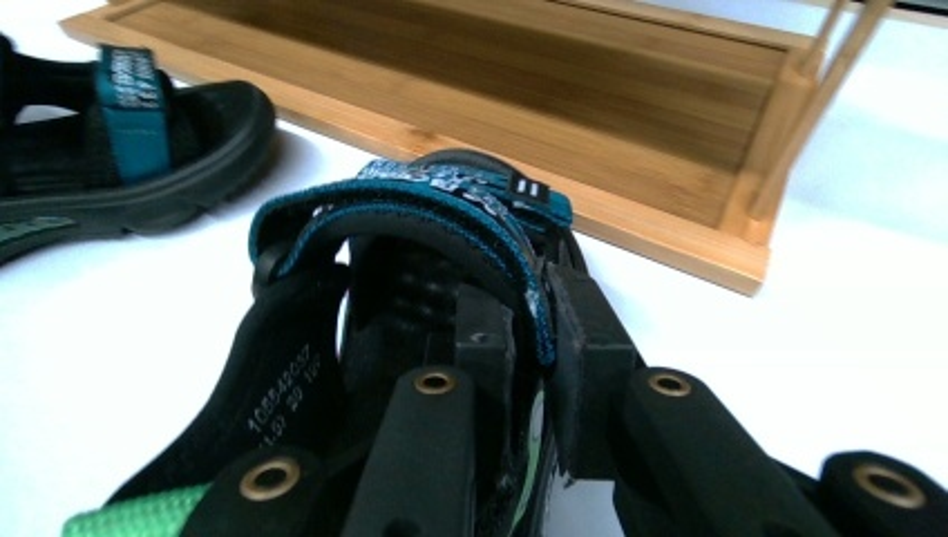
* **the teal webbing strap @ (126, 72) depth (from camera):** 196 mm
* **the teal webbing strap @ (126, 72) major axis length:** 54 mm
